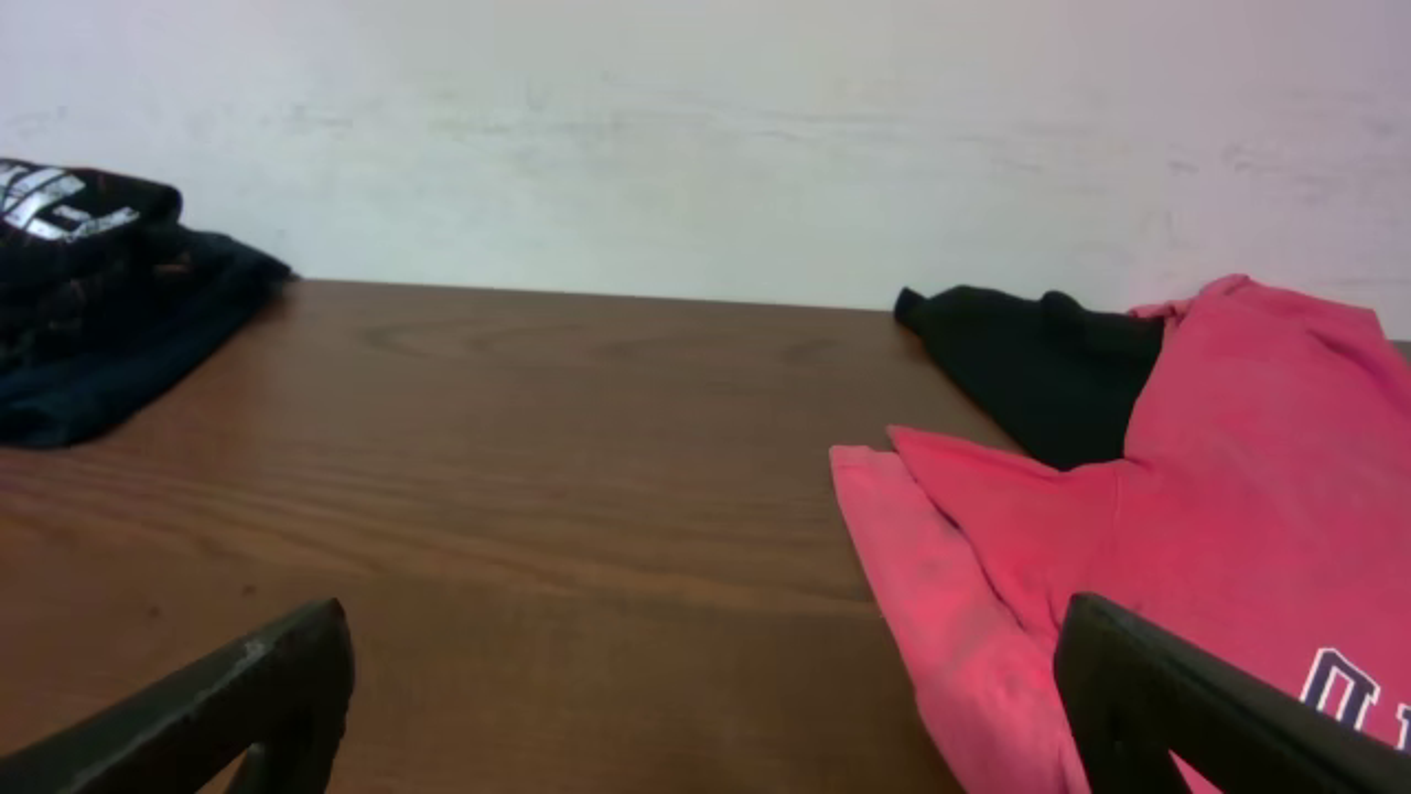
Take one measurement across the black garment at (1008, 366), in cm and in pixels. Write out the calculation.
Physical size ≈ 14.5 cm
Endpoints: (924, 342), (1134, 402)
Size in pixels = sqrt((1134 - 924)^2 + (402 - 342)^2) = 218 px
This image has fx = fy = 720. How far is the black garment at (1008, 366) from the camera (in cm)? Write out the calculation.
Distance from the camera = focal length * physical size / size in pixels = 720 * 14.5 / 218 = 47.9 cm
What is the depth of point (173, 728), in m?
0.06
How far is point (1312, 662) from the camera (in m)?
0.28
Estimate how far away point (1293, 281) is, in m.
0.55
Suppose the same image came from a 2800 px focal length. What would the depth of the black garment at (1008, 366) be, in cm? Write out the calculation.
Distance from the camera = focal length * physical size / size in pixels = 2800 * 14.5 / 218 = 186.2 cm
